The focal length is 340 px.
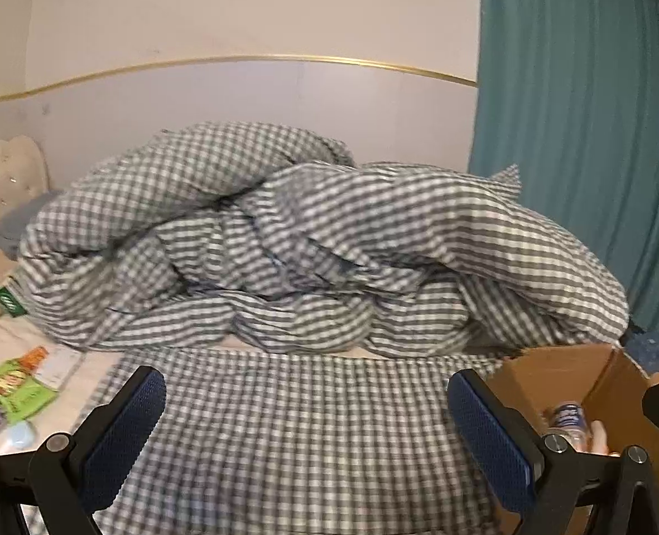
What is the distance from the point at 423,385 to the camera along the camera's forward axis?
1.788 ft

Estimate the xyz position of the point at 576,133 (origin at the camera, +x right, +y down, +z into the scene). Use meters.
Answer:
(1.306, -0.700, 1.362)

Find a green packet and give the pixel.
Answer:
(14, 387)

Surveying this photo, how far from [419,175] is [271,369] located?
0.394 m

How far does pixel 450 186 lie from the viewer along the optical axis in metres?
0.477

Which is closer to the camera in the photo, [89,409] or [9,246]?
[89,409]

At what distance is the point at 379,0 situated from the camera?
1029 mm

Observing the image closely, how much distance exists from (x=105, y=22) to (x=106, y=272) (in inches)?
49.95

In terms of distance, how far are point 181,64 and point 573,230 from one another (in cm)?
216.4

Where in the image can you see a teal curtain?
(614,159)

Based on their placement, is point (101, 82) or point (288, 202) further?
point (101, 82)

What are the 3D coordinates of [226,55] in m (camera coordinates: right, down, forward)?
(-0.380, -0.822, 1.104)

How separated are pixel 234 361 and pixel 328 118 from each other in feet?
3.372

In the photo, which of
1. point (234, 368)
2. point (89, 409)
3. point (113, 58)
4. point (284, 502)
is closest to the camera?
point (284, 502)

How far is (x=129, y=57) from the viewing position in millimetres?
1043

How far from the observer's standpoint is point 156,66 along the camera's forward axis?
1.079 meters

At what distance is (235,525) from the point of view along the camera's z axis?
30.7 centimetres

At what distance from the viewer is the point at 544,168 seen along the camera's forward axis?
1447mm

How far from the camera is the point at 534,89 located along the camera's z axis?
1247 mm

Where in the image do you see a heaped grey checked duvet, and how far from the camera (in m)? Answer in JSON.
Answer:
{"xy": [296, 248], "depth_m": 0.522}
